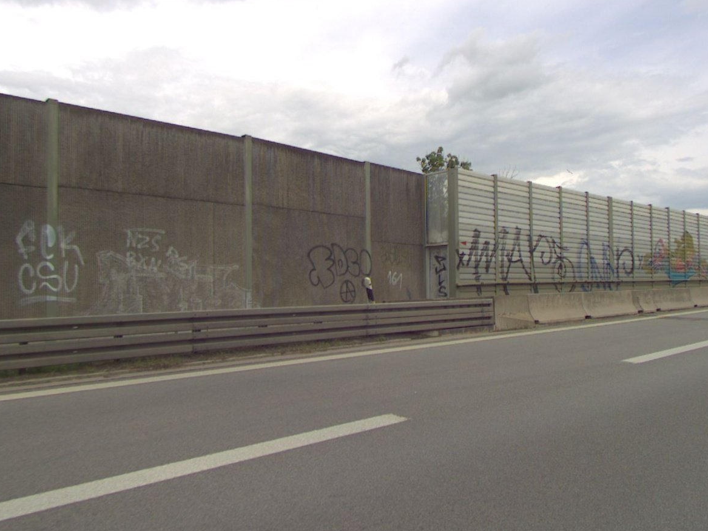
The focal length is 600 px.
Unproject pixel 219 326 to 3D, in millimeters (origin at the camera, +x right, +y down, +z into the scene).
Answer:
(-2265, 988, 9974)

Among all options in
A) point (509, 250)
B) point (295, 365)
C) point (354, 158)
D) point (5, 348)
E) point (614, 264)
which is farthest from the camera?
point (614, 264)

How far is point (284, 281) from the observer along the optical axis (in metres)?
13.4

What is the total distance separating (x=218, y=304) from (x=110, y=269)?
2.31 meters

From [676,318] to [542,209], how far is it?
528cm

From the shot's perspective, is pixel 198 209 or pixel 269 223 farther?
pixel 269 223

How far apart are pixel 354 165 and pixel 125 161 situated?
6.16 meters

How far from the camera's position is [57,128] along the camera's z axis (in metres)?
10.0

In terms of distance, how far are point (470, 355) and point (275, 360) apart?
3.40 metres

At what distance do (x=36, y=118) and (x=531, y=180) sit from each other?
14.6 meters

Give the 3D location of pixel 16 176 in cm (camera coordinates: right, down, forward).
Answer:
(-550, -139, 954)

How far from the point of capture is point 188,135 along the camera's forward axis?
11790 millimetres

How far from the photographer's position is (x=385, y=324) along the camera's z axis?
12.8m

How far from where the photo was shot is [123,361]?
9004mm

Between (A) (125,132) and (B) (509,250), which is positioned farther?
(B) (509,250)

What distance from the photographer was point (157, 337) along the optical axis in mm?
9165

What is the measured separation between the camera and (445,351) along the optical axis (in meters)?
11.4

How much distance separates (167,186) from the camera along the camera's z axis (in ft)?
37.4

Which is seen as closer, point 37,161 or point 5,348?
point 5,348

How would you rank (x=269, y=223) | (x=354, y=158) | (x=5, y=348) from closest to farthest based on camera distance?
1. (x=5, y=348)
2. (x=269, y=223)
3. (x=354, y=158)

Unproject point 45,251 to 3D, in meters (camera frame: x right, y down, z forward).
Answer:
(-5.16, -0.22, 9.80)

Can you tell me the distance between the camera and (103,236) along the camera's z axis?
10.5 meters

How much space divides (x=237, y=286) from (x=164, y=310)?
1.70m
